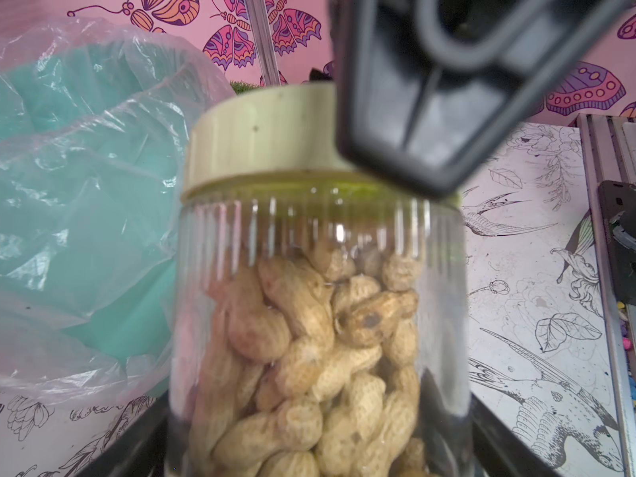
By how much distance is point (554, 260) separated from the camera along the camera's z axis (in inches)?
13.54

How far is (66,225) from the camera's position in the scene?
11.6cm

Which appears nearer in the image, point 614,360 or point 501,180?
point 614,360

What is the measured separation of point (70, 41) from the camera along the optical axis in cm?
24.2

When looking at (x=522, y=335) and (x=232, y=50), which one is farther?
(x=232, y=50)

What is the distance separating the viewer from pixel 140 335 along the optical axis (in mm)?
199

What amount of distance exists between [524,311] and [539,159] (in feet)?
0.996

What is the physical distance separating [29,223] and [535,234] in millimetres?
495

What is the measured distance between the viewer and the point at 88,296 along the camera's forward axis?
126mm

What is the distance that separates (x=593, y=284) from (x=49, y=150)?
0.496 meters

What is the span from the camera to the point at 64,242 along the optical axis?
0.116 m

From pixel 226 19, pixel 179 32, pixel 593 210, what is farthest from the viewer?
pixel 226 19

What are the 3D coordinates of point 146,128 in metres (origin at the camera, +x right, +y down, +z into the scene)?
(-0.092, -0.055, 0.143)

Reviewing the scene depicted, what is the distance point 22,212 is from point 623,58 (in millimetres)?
791

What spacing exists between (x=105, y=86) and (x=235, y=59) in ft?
1.665

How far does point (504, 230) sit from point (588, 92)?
1.237 ft

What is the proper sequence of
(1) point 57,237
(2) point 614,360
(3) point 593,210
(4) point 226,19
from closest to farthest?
1. (1) point 57,237
2. (2) point 614,360
3. (3) point 593,210
4. (4) point 226,19

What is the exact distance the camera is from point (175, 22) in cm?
53.9

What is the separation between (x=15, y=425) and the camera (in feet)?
0.996

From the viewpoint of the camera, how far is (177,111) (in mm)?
148

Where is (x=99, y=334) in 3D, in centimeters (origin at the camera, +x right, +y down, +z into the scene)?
(-14.1, 5.8, 17.4)

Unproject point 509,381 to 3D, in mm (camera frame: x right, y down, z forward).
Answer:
(191, 133, 268)
